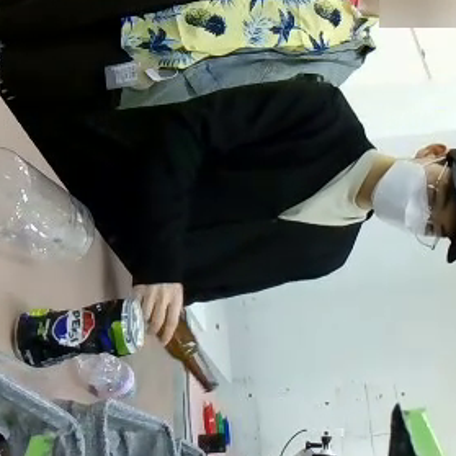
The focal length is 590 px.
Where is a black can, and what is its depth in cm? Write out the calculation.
Position in the image: (80, 330)
Opposite edges: (12, 341), (143, 325)
Size in the image = sqrt((143 - 12)^2 + (341 - 325)^2) = 132 px
True size ≈ 13.8 cm
Depth = focal length * true size / size in the image = 590 * 13.8 / 132 = 61.7 cm
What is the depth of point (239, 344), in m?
4.061
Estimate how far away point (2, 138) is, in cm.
61.0
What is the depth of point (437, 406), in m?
3.535
